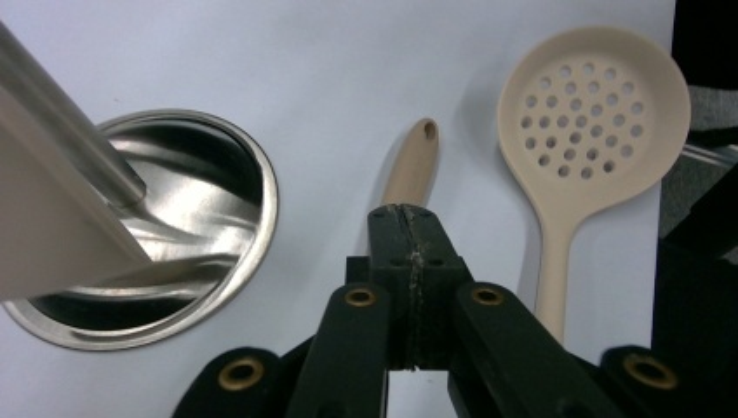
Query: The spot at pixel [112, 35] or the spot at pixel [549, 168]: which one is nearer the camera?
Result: Should be the spot at pixel [549, 168].
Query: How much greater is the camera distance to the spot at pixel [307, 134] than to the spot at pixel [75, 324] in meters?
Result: Estimated 0.067 m.
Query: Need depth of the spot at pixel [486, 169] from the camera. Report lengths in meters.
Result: 0.231 m.
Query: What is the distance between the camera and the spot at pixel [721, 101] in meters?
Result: The depth is 1.125 m.
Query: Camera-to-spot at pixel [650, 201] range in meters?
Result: Maybe 0.225 m.
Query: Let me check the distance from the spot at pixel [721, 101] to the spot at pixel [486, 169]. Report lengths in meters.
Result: Straight line: 1.368 m.
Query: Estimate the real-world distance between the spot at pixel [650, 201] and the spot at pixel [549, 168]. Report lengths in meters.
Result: ~0.066 m
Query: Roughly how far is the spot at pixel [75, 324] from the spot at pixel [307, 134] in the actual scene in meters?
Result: roughly 0.154 m
